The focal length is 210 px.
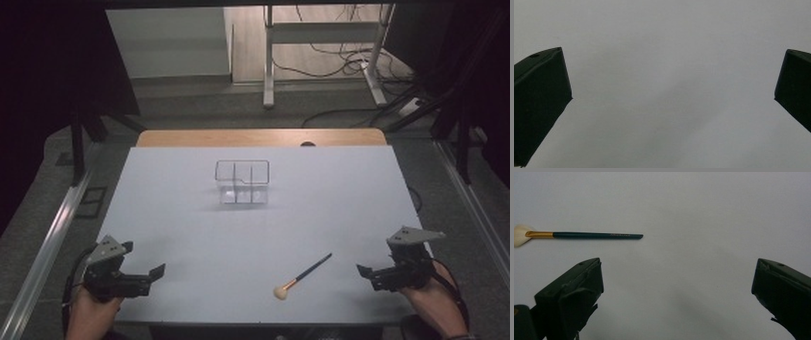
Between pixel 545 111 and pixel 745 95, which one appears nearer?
pixel 545 111

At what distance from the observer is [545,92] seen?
73 mm

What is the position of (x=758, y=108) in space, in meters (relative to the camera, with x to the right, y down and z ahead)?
(0.088, 0.022, 0.193)

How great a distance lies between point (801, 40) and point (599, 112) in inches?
9.39

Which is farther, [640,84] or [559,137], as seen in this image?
[640,84]

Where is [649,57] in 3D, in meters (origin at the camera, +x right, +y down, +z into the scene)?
(-0.012, -0.026, 0.206)

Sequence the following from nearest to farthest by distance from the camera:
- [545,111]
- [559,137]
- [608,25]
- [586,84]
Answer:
1. [545,111]
2. [559,137]
3. [586,84]
4. [608,25]

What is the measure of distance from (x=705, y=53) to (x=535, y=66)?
0.17 m

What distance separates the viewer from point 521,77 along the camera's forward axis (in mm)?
63

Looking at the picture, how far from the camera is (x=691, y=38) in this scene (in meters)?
0.22

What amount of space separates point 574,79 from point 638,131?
75 millimetres

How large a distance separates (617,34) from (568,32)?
0.05m

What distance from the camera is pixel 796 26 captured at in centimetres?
25.2

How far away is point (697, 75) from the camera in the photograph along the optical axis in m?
0.20

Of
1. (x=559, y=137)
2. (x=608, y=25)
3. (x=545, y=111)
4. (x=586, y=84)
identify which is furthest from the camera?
(x=608, y=25)

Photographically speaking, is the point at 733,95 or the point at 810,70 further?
the point at 733,95

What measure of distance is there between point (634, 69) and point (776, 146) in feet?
0.46

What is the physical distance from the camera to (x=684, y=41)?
8.70 inches

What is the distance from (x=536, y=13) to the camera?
217mm

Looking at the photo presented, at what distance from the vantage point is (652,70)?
0.20 metres

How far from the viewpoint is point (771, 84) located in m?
0.21

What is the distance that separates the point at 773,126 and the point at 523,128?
18.8cm

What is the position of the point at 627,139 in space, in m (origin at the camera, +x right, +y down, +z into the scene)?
(-0.027, 0.044, 0.166)
